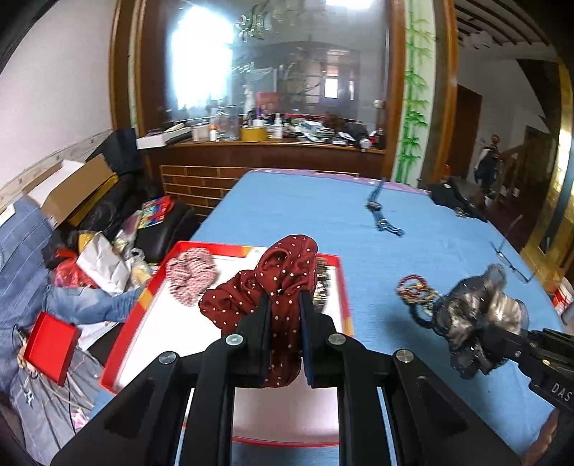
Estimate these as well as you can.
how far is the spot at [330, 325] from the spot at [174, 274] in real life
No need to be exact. ~253 mm
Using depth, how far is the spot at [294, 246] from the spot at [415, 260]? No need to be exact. ~348 mm
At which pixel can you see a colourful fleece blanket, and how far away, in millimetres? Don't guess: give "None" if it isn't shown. None
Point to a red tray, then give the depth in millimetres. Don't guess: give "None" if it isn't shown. [344, 287], 283 mm
